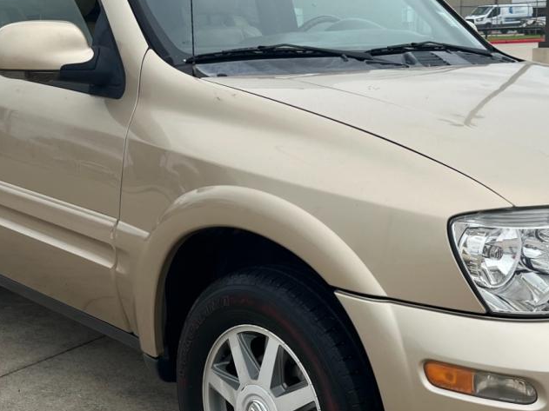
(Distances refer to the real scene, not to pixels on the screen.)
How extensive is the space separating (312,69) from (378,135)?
0.73 meters

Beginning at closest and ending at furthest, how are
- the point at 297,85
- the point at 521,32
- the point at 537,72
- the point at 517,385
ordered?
the point at 517,385 < the point at 297,85 < the point at 537,72 < the point at 521,32

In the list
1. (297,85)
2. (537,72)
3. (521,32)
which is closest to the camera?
(297,85)

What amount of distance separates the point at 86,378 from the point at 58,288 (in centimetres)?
74

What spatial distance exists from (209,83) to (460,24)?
1596mm

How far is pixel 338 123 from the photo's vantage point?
260cm

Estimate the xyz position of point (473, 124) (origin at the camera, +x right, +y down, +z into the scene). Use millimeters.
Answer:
(521, -211, 2632)

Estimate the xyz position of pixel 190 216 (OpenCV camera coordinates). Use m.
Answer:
(-0.23, 0.03, 2.82)

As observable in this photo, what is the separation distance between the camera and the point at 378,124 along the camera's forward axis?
102 inches

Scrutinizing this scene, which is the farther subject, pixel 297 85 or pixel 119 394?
pixel 119 394

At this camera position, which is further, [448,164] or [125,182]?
[125,182]

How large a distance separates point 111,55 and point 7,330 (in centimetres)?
209

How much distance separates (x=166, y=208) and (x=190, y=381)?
0.51m

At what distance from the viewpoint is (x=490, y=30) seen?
46.5 meters

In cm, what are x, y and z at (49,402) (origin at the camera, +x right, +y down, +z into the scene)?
(-87, 77, 395)

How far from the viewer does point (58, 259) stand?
348 centimetres

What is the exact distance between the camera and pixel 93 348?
454 cm

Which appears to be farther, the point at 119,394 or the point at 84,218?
the point at 119,394

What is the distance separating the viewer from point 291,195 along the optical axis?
2.56m

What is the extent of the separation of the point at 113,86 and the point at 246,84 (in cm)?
48

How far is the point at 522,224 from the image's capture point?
2256 mm

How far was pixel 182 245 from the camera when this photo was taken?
2953mm

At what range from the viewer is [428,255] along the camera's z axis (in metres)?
2.28
